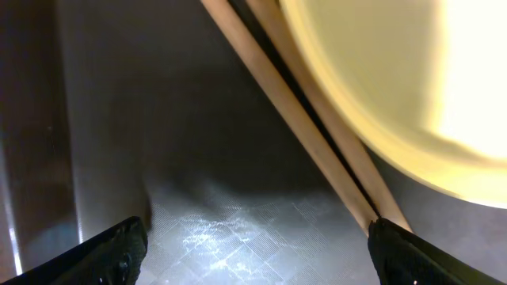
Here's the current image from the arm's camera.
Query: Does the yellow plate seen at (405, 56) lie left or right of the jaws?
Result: right
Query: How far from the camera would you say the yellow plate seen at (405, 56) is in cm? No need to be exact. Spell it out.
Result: nine centimetres
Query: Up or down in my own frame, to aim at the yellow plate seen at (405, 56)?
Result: up
